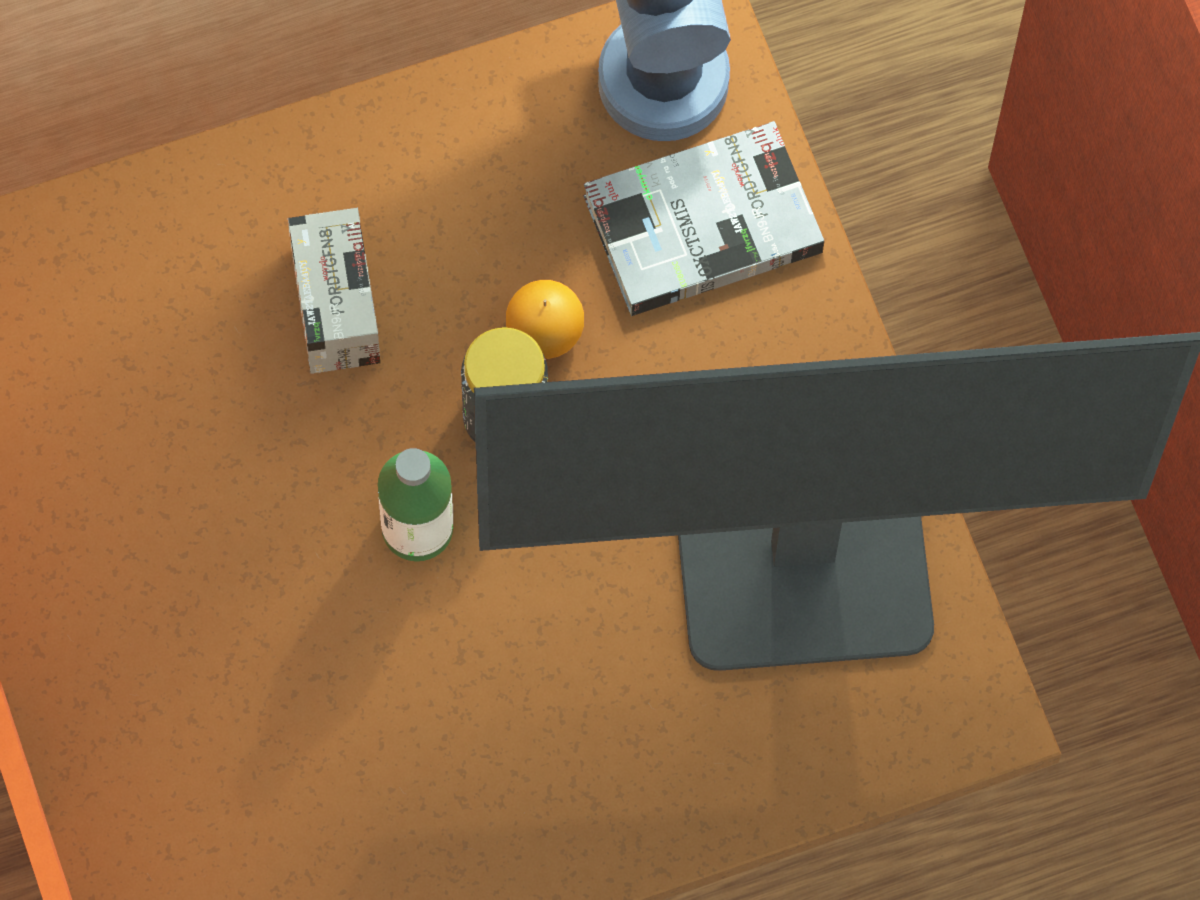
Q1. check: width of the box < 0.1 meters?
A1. yes

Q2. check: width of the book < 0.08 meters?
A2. no

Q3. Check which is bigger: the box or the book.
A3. book

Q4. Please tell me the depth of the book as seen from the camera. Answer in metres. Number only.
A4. 4.12

